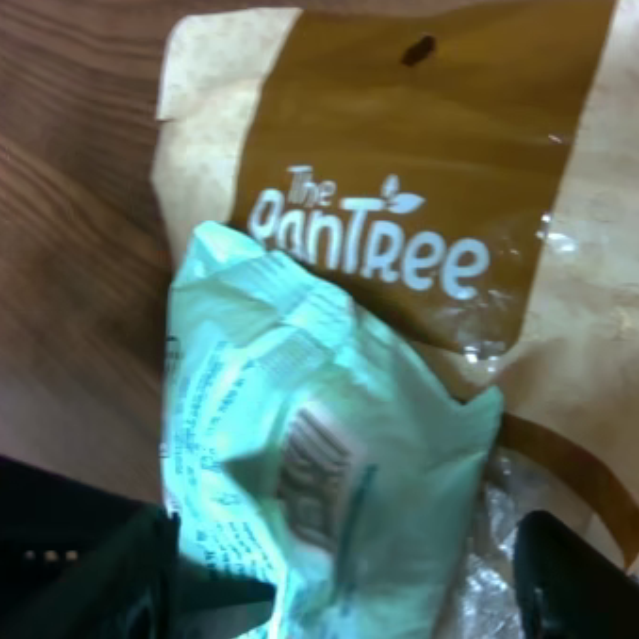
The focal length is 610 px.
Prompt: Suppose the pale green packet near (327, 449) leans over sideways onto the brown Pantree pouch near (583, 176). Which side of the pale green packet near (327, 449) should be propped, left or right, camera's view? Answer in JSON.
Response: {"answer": "right"}

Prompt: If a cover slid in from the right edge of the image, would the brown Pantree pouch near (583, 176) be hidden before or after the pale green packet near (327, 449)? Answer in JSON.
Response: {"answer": "before"}

